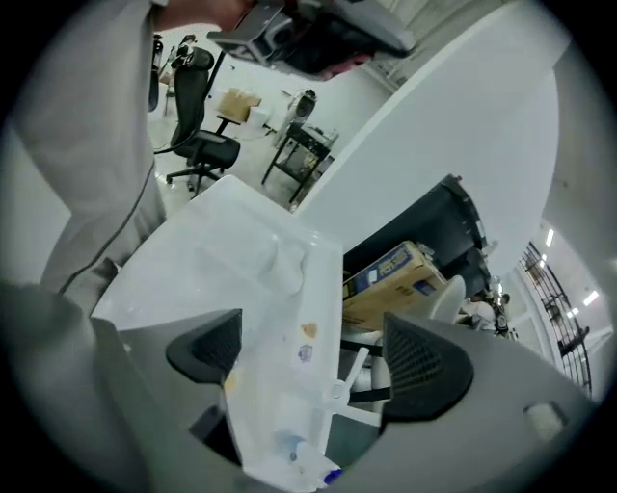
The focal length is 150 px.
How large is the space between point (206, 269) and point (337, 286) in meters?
0.378

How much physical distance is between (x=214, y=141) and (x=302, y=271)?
102.9 cm

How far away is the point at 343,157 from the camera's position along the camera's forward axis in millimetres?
377

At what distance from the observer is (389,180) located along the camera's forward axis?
0.356 meters

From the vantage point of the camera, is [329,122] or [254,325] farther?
[329,122]

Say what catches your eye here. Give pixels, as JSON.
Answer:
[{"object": "white tap-like fitting", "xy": [337, 389]}]

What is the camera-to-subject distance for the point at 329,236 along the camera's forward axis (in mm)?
526

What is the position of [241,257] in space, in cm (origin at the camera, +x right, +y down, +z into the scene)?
(-19.9, 4.3, 39.0)

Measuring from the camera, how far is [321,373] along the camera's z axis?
0.254 m

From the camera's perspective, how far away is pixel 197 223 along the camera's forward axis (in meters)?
0.345

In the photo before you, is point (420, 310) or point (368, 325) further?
point (368, 325)

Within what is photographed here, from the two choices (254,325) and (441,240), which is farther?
(441,240)

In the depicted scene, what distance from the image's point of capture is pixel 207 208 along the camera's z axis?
1.196 feet

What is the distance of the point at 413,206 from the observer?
636mm

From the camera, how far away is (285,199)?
5.591ft

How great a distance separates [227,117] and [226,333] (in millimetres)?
1518

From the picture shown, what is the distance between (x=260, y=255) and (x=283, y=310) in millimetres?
168

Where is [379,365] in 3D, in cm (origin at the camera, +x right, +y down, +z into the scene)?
(24.3, 44.1, 40.0)
